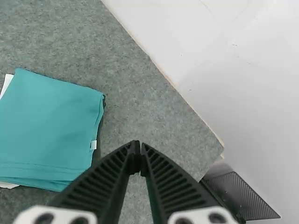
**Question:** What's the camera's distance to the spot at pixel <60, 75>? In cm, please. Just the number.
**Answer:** 41.4

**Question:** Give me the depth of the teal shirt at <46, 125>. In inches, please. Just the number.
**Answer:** 12.1

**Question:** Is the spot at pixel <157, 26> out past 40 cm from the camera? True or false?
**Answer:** True

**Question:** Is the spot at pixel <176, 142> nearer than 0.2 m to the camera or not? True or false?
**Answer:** False

